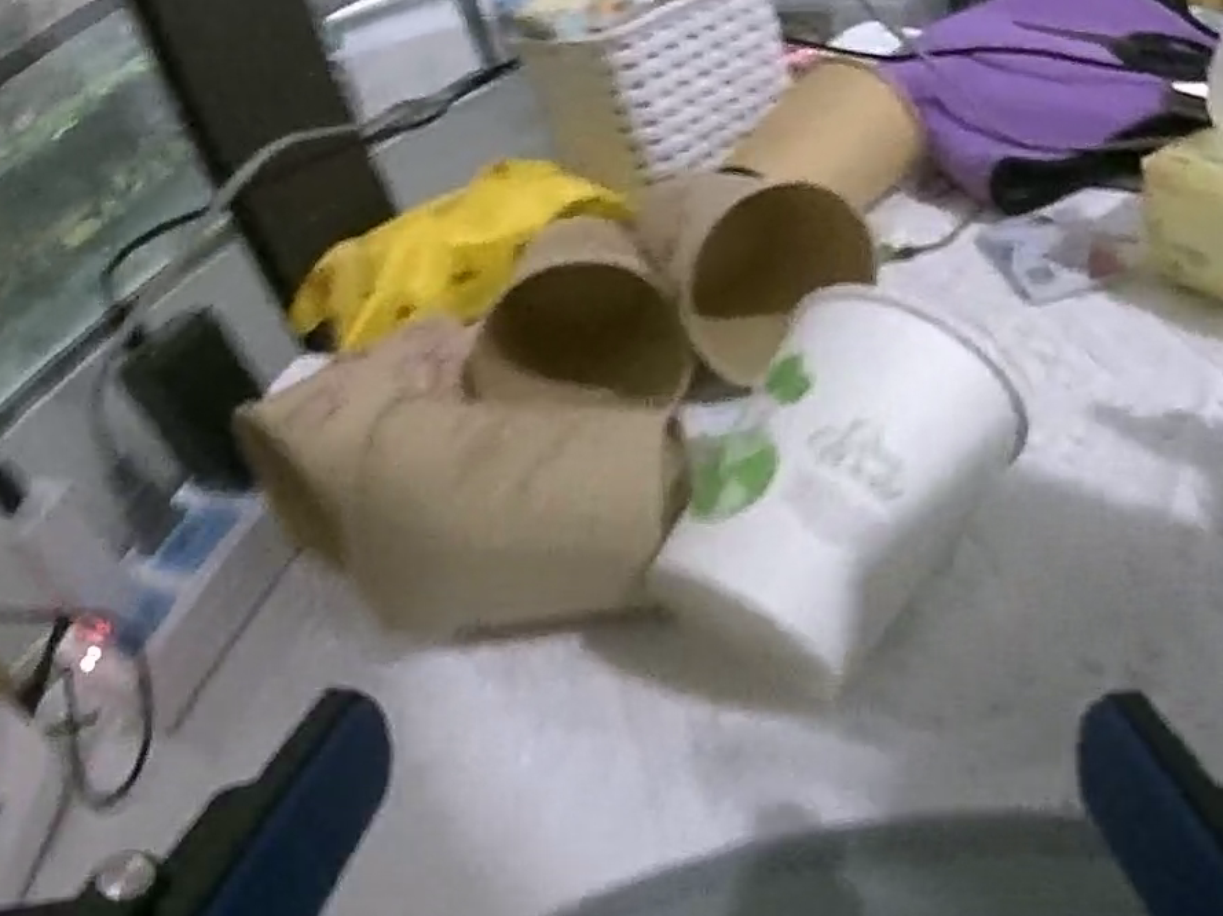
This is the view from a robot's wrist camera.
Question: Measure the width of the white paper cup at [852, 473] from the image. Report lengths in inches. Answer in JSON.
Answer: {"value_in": 2.3}

